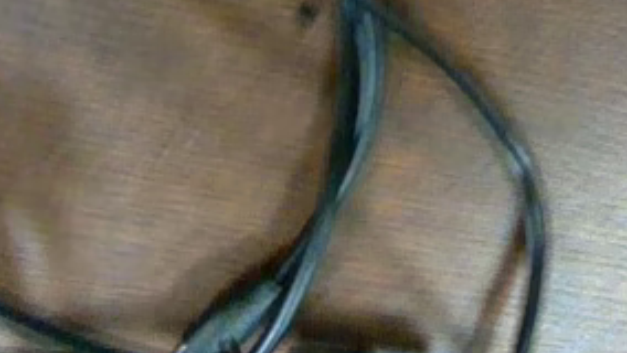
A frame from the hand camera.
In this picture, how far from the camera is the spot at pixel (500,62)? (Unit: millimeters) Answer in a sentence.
I'd say 111 mm.
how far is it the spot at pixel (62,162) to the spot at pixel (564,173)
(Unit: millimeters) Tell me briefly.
Around 84 mm.
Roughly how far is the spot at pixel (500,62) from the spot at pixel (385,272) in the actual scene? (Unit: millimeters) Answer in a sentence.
I get 44 mm.
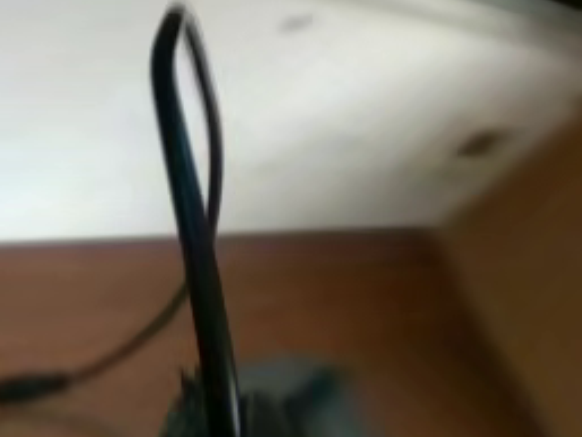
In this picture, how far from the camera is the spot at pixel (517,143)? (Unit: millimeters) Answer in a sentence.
I'd say 1023 mm.
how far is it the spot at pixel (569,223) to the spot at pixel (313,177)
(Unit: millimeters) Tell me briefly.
Around 403 mm.
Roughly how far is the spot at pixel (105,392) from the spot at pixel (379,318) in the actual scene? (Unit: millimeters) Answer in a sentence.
I get 432 mm.
